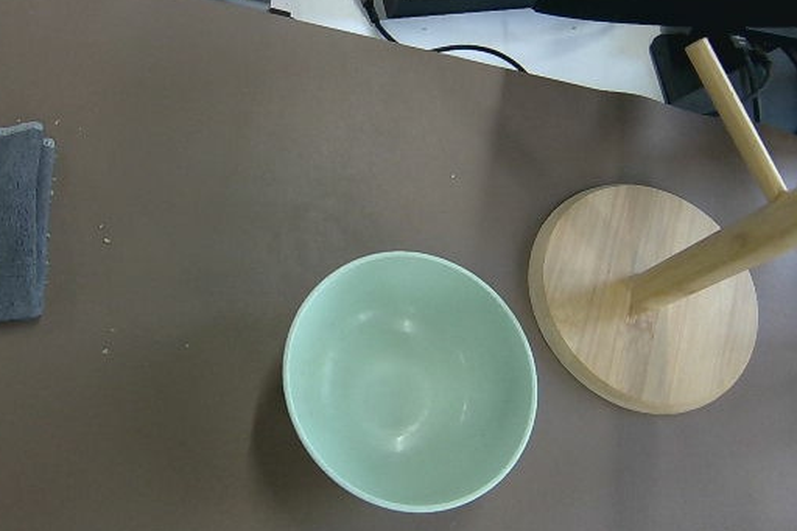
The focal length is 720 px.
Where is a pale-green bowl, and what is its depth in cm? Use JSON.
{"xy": [410, 371], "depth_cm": 41.8}
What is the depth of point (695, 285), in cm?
40.3
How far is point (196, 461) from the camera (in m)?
0.40
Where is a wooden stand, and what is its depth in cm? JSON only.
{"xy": [645, 299], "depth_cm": 44.0}
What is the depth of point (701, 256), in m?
0.39
